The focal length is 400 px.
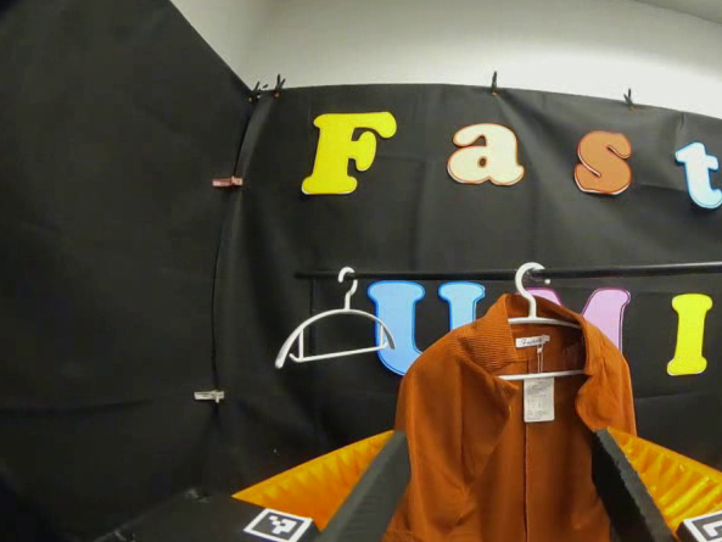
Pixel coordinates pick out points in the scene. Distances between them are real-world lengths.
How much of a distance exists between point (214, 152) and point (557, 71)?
1578 mm

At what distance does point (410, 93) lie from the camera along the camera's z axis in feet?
4.03

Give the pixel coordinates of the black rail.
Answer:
(673,268)

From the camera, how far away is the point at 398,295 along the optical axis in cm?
114.7

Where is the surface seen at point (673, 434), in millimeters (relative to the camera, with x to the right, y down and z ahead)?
(944, 643, 852)

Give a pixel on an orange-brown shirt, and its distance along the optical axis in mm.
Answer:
(479,493), 546 mm

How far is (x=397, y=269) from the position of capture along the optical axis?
1.16 metres

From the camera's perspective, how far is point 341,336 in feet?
3.82

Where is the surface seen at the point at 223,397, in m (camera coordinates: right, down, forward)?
(-0.487, 0.456, 1.179)

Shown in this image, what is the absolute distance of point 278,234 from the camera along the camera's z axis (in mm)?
1254

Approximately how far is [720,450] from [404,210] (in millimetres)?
1480

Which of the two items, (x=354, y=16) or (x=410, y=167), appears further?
(x=354, y=16)

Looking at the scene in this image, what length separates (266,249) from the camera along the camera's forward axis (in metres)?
1.25

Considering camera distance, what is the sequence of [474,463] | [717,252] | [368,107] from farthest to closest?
[368,107]
[717,252]
[474,463]

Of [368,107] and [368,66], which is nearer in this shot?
[368,107]

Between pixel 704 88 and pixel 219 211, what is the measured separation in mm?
2273

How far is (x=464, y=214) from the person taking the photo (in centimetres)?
112.9

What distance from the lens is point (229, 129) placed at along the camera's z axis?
49.88 inches

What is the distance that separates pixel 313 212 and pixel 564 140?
0.86 metres

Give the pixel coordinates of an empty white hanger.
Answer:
(332, 329)
